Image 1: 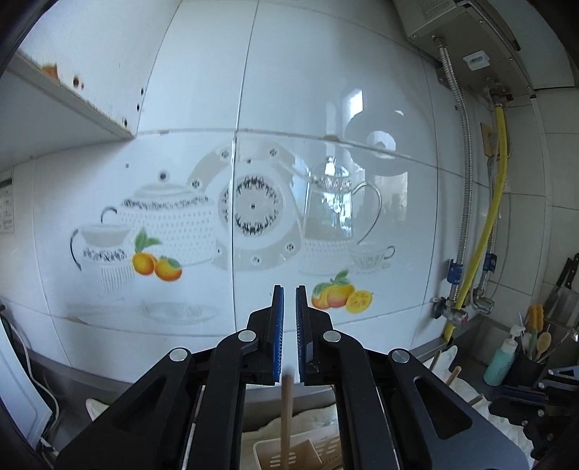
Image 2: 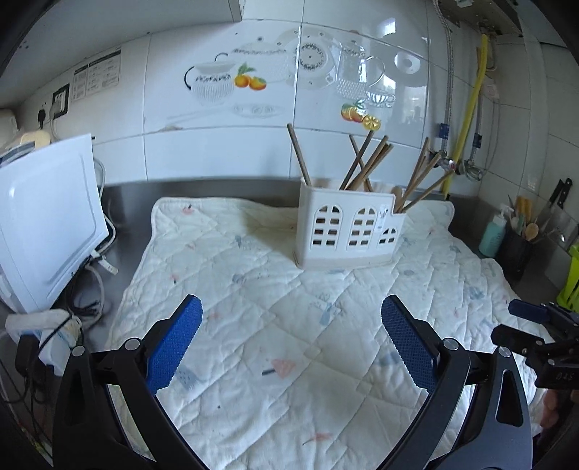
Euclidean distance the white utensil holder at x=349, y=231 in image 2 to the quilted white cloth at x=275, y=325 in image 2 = 19 centimetres
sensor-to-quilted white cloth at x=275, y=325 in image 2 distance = 27 centimetres
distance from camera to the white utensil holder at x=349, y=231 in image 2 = 35 centimetres
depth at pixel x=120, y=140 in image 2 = 36 centimetres
